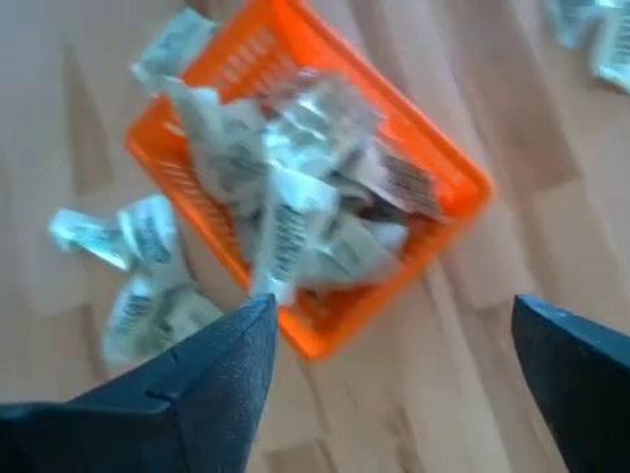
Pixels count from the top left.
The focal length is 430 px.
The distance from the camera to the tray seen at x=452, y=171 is 0.193 m.
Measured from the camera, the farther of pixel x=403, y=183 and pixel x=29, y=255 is pixel x=29, y=255.
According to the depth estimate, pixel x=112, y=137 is 0.302 m from the camera.
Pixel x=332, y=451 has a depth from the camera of 0.241 m.
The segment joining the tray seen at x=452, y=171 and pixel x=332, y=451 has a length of 0.168 m.
